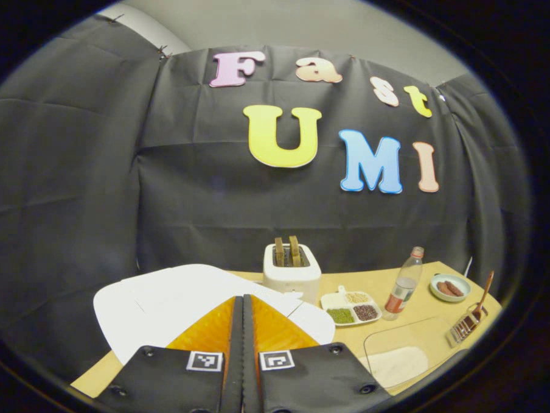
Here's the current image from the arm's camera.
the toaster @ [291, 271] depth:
17 inches.
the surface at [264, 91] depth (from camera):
31 inches.
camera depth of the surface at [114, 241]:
24 inches.
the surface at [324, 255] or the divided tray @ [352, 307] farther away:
The surface at [324, 255].
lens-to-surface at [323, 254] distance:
32 inches.
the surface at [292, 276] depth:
17 inches.
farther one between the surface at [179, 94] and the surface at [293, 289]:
The surface at [179, 94].
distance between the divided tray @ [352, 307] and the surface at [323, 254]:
15 inches.
